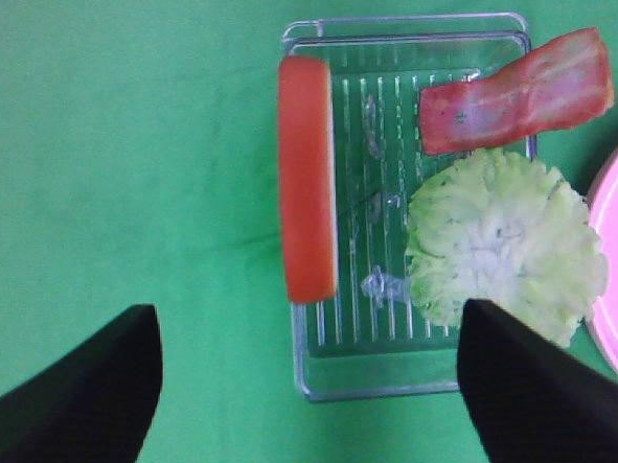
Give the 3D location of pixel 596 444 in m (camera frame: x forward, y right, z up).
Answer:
(0.071, 0.038, -0.028)

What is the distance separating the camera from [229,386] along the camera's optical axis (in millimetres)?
317

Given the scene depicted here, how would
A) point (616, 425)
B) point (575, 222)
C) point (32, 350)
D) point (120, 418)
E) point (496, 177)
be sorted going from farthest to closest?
1. point (32, 350)
2. point (496, 177)
3. point (575, 222)
4. point (120, 418)
5. point (616, 425)

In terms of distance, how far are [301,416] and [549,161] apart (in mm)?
220

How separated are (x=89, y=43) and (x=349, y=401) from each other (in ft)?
0.876

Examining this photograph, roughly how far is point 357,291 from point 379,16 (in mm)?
171

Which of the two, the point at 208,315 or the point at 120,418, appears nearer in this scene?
the point at 120,418

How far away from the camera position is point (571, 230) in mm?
256

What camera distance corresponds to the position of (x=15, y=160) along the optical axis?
30.4 cm

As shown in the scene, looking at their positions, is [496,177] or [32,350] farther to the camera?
[32,350]

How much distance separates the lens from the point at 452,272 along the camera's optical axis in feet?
1.034

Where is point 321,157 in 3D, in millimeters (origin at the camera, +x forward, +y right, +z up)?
(188, 5, 27)

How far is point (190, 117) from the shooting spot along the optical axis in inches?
12.21

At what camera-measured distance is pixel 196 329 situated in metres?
0.314

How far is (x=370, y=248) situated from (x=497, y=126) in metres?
0.102

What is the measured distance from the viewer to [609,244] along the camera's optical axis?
31.7 centimetres

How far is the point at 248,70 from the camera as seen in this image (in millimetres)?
312

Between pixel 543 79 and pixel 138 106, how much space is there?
22.6 cm

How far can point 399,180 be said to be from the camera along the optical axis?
0.319m

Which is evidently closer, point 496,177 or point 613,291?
point 496,177

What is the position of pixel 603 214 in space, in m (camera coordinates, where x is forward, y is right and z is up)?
(0.314, 0.177, 0.010)

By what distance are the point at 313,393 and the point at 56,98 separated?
0.767 feet

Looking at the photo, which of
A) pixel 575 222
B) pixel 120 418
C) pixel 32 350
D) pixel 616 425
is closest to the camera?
pixel 616 425
